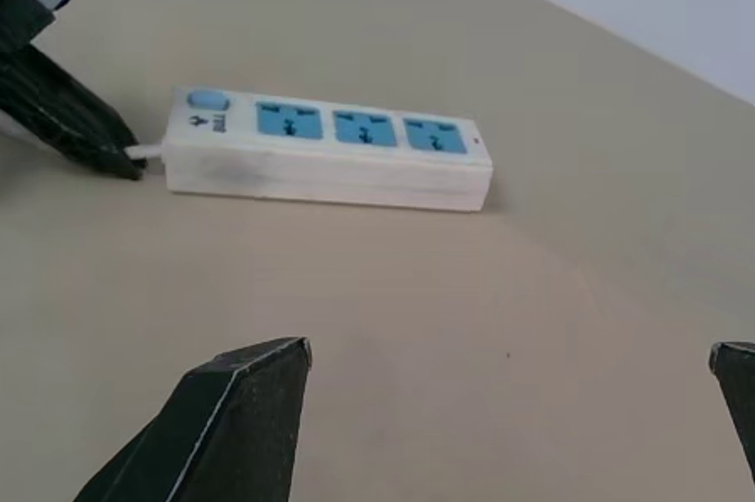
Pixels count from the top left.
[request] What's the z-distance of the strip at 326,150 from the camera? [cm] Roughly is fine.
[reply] about 34 cm
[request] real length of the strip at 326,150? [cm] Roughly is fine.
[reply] about 17 cm
